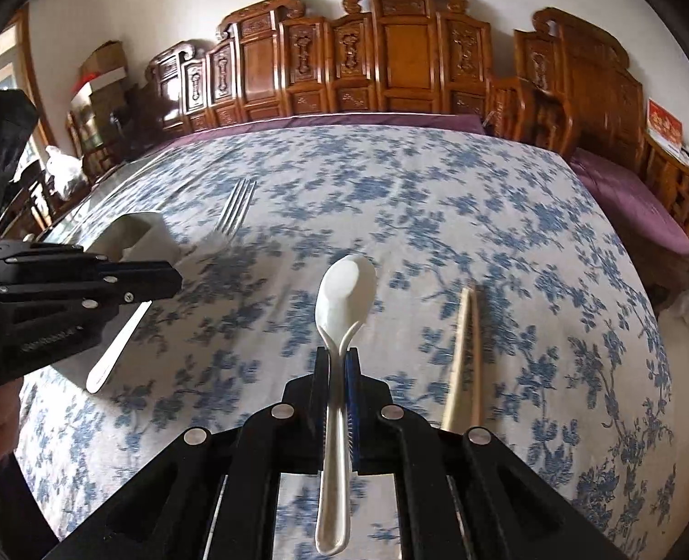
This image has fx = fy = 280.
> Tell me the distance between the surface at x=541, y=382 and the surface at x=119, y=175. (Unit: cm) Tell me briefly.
Around 111.7 centimetres, point to point.
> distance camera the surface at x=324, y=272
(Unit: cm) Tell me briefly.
Its depth is about 24.0 centimetres.
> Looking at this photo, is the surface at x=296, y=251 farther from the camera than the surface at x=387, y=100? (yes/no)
No.
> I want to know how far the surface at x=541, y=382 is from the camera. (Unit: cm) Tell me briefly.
Its depth is about 14.9 centimetres.
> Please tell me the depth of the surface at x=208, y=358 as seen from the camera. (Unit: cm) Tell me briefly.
About 19.1 centimetres.
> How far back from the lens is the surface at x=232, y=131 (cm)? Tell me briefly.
Somewhere near 111.1 centimetres.
